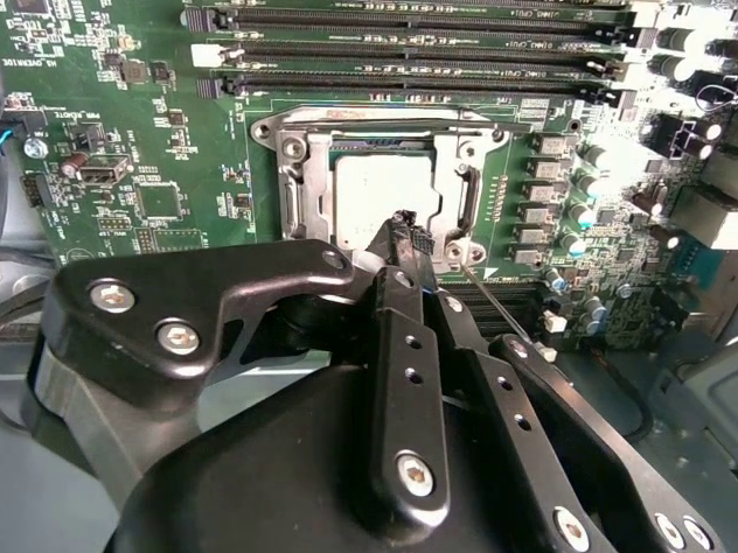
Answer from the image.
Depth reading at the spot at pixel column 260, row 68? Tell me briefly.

The spot at pixel column 260, row 68 sits about 16.4 centimetres away.

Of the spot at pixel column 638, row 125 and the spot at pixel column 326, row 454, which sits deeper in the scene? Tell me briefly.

My answer is the spot at pixel column 638, row 125.

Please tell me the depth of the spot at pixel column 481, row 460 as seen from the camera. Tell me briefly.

Estimated at 8.2 centimetres.

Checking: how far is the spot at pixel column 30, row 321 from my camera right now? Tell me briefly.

Approximately 23.7 centimetres.

